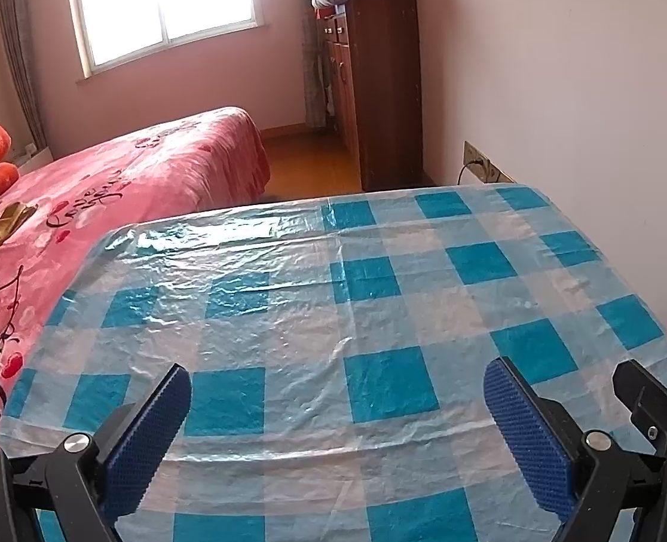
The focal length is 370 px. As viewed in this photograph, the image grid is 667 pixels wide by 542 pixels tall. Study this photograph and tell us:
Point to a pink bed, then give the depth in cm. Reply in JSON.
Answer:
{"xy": [151, 171], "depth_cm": 91.9}

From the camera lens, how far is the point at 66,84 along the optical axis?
6.618ft

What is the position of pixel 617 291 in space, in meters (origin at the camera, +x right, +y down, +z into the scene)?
(0.271, 0.022, 0.274)

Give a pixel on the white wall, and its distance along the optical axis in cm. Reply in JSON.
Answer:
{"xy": [611, 111], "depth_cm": 46.5}

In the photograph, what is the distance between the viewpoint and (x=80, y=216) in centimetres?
77.2

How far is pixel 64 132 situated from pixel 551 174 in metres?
3.20

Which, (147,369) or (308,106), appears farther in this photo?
(308,106)

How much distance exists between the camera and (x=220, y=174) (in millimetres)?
1079

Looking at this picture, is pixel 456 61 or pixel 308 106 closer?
pixel 456 61

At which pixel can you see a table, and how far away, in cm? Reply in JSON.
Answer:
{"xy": [384, 284], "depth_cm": 31.8}

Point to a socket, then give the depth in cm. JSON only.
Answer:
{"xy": [480, 165], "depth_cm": 107.4}

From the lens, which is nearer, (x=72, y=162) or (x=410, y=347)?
(x=410, y=347)

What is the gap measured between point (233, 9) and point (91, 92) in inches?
49.07

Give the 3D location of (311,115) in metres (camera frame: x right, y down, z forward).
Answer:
(-0.161, -1.105, 2.447)

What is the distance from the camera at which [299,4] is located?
1998 mm

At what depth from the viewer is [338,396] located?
0.23m

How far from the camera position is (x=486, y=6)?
0.75m

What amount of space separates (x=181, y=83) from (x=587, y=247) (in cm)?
268.9

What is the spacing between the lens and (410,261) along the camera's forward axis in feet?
1.12

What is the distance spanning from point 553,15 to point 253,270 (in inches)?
30.11

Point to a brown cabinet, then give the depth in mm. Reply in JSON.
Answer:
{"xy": [384, 81], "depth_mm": 1425}

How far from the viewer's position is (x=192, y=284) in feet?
1.11
